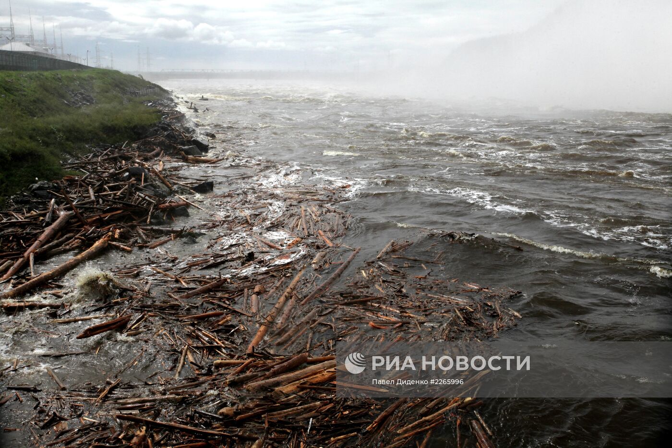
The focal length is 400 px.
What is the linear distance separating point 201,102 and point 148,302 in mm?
50118

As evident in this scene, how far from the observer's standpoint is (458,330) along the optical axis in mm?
6148

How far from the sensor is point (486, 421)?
4613 millimetres

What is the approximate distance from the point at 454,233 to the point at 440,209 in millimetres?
2576

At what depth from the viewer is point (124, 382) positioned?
5238 millimetres

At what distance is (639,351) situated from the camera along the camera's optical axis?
5883 mm

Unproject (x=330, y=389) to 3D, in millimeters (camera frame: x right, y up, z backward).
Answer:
(-67, -2014, -4922)

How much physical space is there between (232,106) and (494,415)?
4777cm

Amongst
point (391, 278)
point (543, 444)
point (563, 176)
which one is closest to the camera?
point (543, 444)

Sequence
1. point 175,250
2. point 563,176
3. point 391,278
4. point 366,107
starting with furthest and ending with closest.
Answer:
point 366,107 > point 563,176 > point 175,250 > point 391,278

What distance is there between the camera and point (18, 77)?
77.2 feet

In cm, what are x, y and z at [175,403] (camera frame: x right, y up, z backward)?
(-191, -213, -482)

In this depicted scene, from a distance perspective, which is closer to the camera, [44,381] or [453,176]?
[44,381]

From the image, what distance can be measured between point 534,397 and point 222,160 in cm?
1683

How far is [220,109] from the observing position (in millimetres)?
43938

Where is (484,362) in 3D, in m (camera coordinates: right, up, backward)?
(2.00, -1.87, -5.48)

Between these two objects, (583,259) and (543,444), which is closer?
(543,444)

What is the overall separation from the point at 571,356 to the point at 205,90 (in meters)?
84.1

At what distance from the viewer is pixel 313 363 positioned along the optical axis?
5.39 meters

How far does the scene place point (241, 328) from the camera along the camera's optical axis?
638 cm

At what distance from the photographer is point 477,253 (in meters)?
8.95

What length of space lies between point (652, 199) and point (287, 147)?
1651 cm
